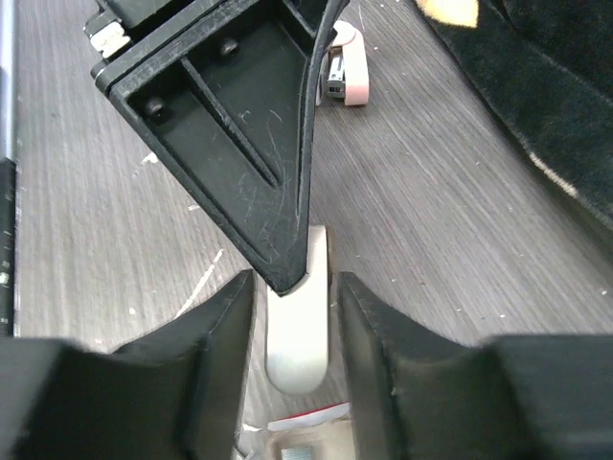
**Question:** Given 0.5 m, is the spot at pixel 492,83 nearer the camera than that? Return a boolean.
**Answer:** True

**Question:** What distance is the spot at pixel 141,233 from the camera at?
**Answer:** About 0.236 m.

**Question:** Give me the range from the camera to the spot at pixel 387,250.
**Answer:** About 0.211 m.

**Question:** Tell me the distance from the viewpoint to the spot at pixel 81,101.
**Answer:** About 0.303 m.

